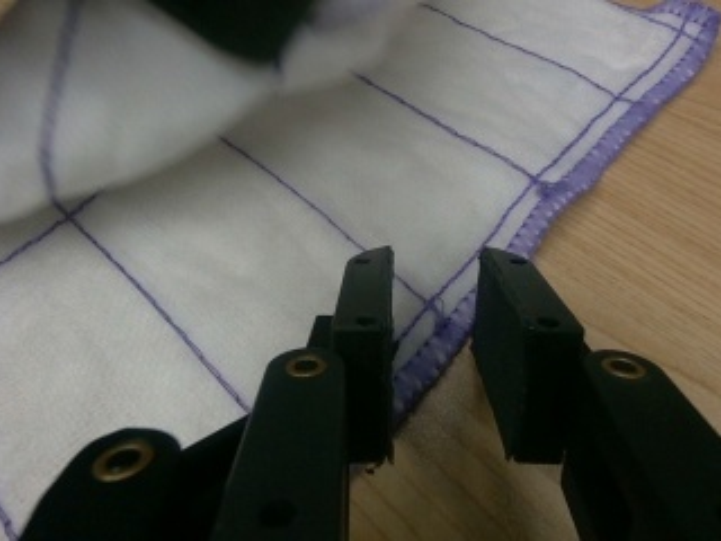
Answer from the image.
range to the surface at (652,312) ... 0.109 meters
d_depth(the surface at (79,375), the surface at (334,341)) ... 0.041 meters
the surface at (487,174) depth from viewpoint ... 0.132 meters
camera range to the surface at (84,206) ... 0.140 meters
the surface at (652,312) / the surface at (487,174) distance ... 0.054 meters
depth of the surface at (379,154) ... 0.139 meters
